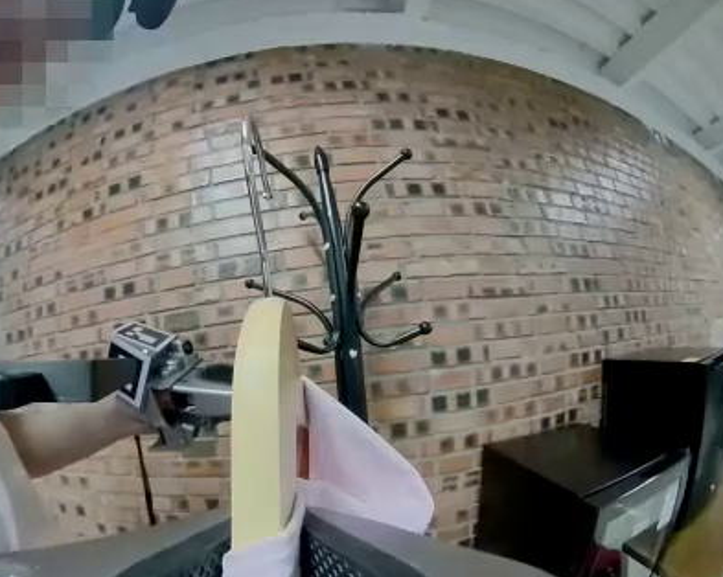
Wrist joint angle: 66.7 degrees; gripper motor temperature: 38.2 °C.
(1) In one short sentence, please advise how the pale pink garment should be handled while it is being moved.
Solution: Keep the hanger upright and steady so that the garment does not slip off.
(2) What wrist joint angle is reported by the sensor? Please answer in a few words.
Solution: 66.7 degrees
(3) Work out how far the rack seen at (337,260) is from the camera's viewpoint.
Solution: It's 0.588m away.
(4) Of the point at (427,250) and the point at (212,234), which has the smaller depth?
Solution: Closer: the point at (212,234)
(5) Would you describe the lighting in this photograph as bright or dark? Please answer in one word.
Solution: Bright
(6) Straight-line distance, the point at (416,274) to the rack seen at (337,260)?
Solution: Somewhere around 0.382m.
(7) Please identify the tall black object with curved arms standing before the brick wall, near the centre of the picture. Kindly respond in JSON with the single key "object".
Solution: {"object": "coat rack"}
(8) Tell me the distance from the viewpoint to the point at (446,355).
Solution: Somewhere near 0.868m.
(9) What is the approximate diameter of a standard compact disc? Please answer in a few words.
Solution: About 12 centimetres
